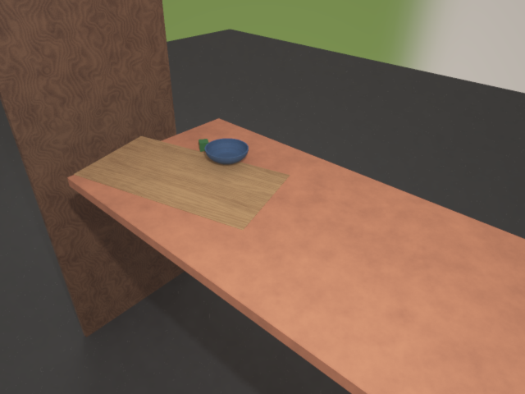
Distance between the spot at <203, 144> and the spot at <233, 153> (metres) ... 0.09
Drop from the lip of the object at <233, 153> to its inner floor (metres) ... 0.03
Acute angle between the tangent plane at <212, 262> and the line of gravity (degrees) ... 90
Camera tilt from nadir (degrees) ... 56
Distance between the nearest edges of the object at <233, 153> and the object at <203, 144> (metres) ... 0.02
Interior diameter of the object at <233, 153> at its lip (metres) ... 0.12
